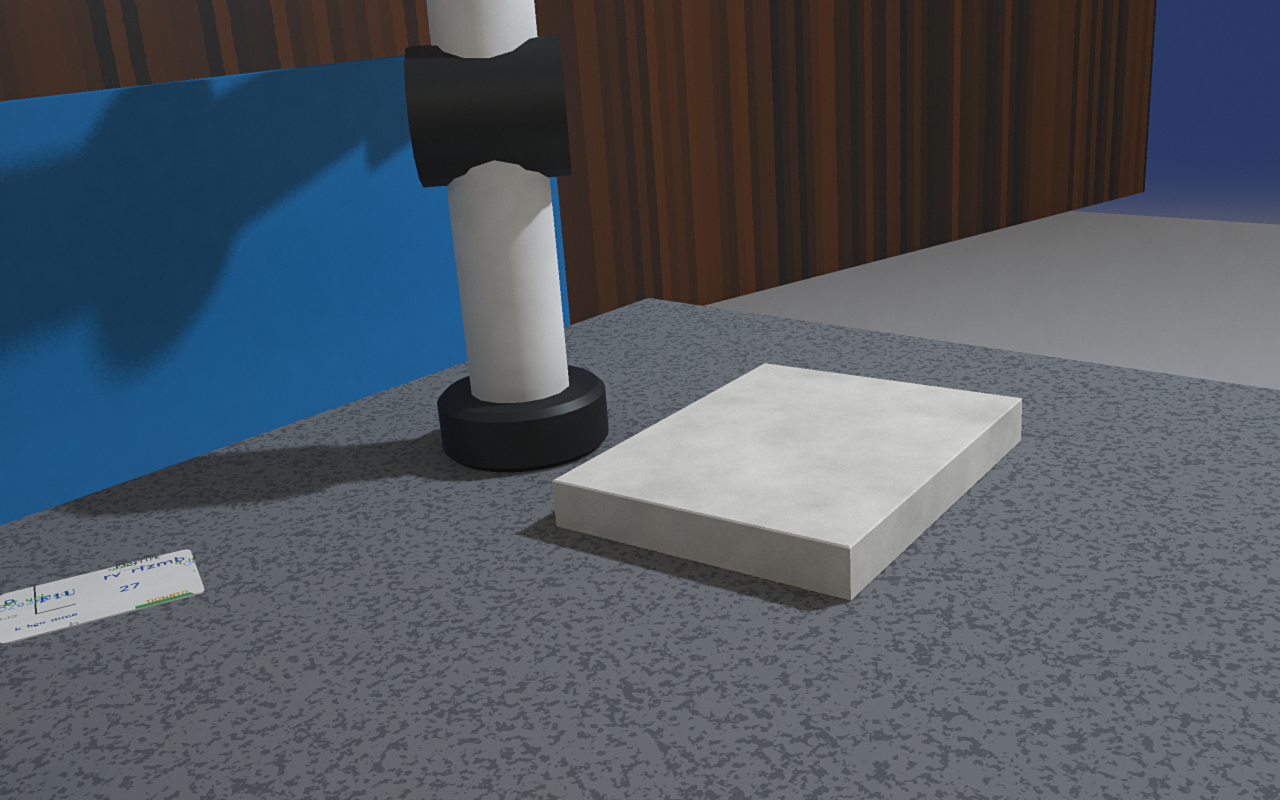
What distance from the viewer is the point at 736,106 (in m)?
3.698

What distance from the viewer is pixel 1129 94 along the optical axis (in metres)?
4.829

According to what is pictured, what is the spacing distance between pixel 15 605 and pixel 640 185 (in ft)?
10.153

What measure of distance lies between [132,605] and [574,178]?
2956 mm

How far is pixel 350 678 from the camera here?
48.1cm

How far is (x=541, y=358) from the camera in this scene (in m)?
0.676

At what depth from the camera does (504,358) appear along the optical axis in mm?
672

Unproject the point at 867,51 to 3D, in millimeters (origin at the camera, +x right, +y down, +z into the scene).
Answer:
(738, -1131, 3960)

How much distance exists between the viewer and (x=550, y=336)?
67.8 centimetres

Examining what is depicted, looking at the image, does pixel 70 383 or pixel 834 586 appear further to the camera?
pixel 70 383

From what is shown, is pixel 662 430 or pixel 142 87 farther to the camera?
pixel 142 87

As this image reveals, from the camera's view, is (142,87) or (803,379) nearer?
(803,379)

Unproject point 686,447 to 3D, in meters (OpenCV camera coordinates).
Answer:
(0.024, 0.024, 0.622)

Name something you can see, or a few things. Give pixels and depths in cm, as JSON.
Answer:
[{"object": "box", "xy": [793, 475], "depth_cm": 57.8}]

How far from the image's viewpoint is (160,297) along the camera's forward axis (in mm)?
817

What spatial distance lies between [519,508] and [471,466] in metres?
0.064

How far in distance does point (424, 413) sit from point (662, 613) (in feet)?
1.041

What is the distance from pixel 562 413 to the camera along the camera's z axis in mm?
668
